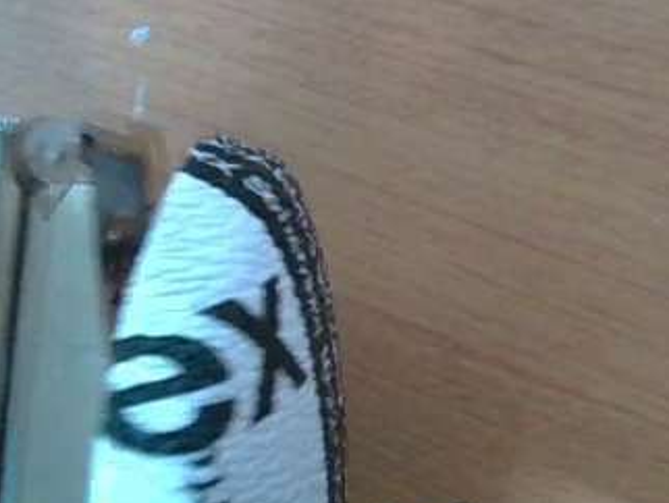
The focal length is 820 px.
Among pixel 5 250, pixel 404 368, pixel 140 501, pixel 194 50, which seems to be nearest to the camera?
pixel 140 501

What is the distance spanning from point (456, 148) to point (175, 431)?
67mm

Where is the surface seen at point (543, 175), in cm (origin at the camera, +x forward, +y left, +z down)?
(10.9, -2.8, -1.0)

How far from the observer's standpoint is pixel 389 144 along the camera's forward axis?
12.2 cm

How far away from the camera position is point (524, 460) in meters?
0.111

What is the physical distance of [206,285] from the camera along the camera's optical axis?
0.066 m

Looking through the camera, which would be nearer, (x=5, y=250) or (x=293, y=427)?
(x=293, y=427)

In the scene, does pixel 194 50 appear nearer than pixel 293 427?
No

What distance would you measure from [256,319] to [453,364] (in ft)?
0.180

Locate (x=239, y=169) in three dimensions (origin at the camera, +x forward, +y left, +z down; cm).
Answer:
(7.5, 0.8, -0.7)

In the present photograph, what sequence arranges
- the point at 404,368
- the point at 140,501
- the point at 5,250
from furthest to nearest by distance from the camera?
1. the point at 404,368
2. the point at 5,250
3. the point at 140,501

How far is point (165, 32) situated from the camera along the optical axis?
0.146 m

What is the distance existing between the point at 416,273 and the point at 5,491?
60mm

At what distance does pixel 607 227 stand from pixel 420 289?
29 millimetres

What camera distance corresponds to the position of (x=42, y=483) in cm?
9.8

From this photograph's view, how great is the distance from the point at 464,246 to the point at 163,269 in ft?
0.193

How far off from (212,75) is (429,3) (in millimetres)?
42

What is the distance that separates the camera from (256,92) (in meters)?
0.135

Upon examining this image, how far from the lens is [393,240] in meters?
0.122

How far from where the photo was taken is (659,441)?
0.100 metres

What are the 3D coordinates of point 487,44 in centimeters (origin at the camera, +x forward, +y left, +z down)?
(11.3, -2.1, -2.9)

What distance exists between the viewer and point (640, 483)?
10.2cm

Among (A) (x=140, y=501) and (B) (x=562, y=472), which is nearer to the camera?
(A) (x=140, y=501)
